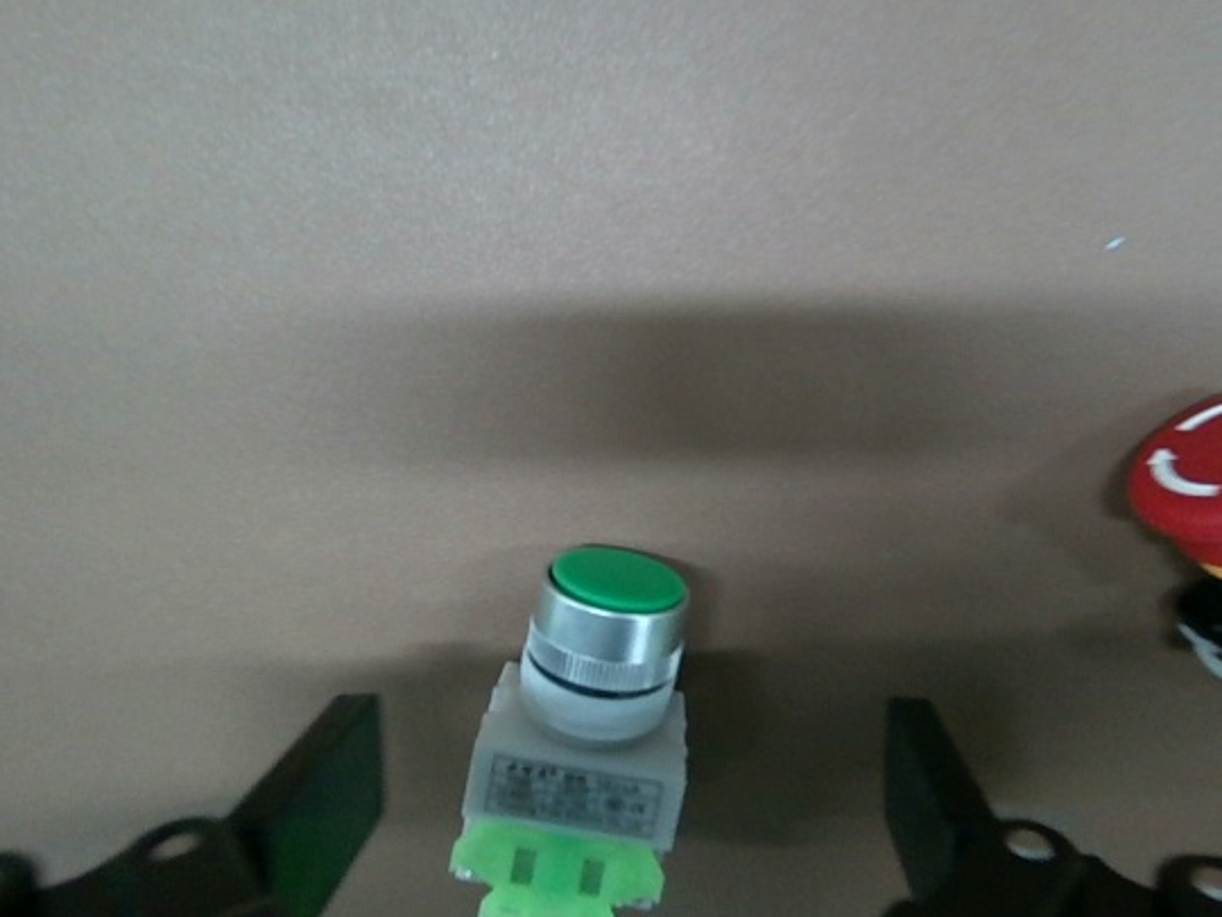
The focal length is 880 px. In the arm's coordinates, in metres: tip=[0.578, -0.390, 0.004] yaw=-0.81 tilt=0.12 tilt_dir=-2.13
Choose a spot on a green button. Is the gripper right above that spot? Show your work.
Green button: at (616, 580)
Where the gripper would land: (635, 719)
Gap right in the picture ≈ -0.003 m
Gap up in the picture ≈ 0.028 m
Picture right, in the arm's axes = (cos(yaw), sin(yaw)) = (cos(-0.81), sin(-0.81)) = (0.689, -0.724)
Picture up, in the arm's axes = (-sin(yaw), cos(yaw)) = (0.724, 0.689)
Move = gap right * picture right + gap up * picture up = -0.003 * (0.689, -0.724) + 0.028 * (0.724, 0.689) = (0.018, 0.021) m
Goal = tip + move = (0.578, -0.390) + (0.018, 0.021) = (0.596, -0.369) m
Distance to move = sqrt(0.018^2 + 0.021^2) = 0.028 m
Lined up (within 0.02 m)? 0.028 >= 0.02, so no
